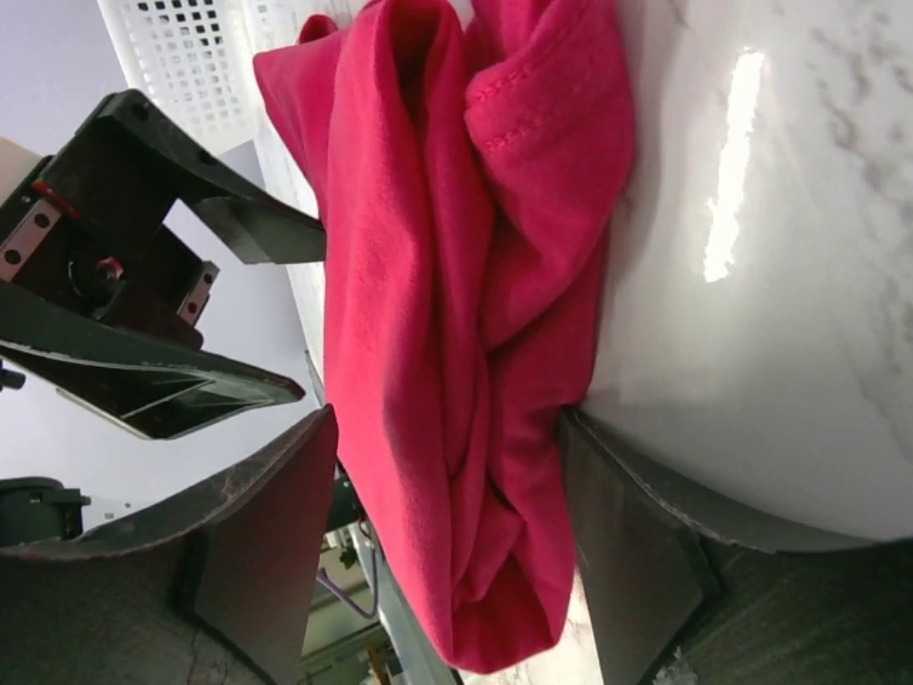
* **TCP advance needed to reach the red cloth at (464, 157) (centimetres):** 1.4
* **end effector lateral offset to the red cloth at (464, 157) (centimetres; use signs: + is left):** -0.4
